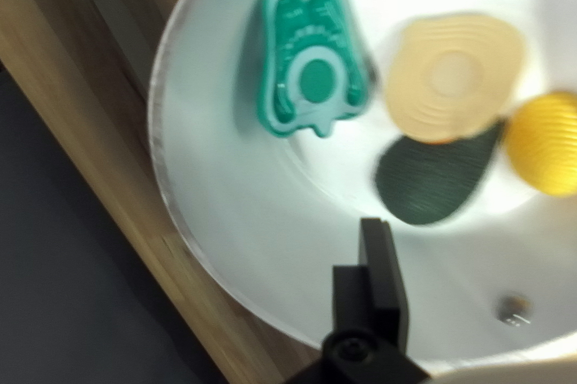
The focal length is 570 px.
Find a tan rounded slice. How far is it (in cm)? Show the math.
Location: (452, 75)
Edge pixels: (428, 142), (476, 14)
Apparent size = √((476 - 428)² + (142 - 14)²) = 137 px
Actual size ≈ 5.4 cm
Distance from the camera = focal length × actual size / apparent size = 570 × 5.4 / 137 = 22.5 cm
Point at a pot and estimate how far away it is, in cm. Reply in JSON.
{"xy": [449, 283], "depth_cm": 26.4}
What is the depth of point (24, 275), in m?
0.443
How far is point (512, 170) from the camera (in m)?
0.258
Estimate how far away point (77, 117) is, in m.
0.384
